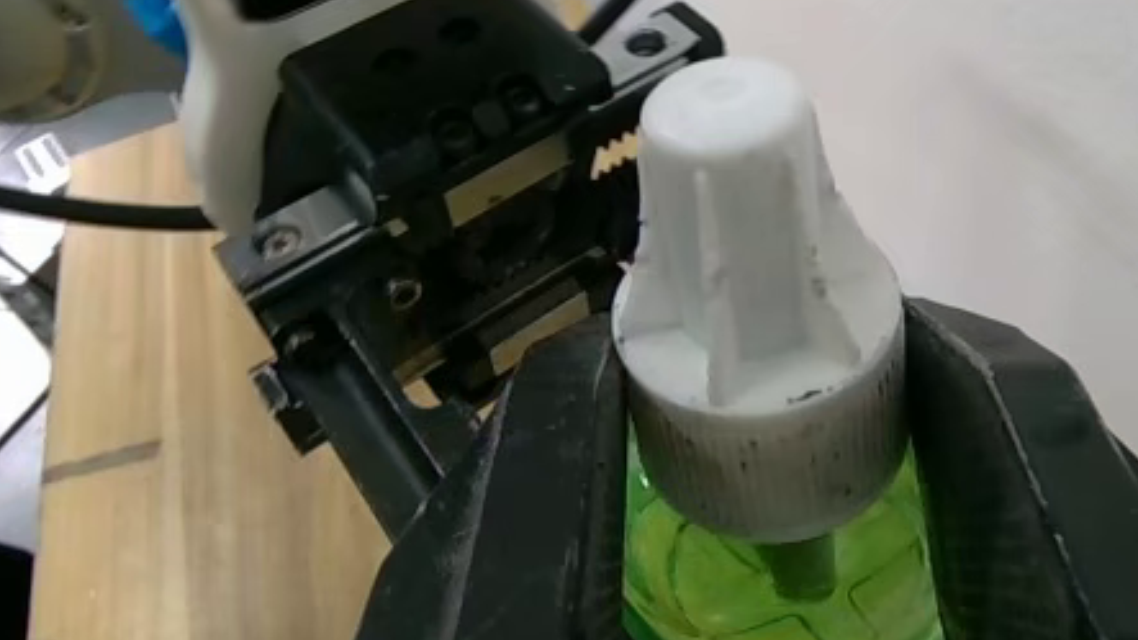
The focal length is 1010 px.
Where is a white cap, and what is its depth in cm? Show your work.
Pixel: (761, 327)
Edge pixels: (753, 59), (763, 540)
Apparent size = √((763 - 753)² + (540 - 59)²) = 481 px
Actual size ≈ 4.3 cm
Depth = focal length × actual size / apparent size = 1010 × 4.3 / 481 = 9.0 cm
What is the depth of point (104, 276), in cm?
47.0
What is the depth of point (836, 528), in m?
0.092
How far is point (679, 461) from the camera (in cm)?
9.0
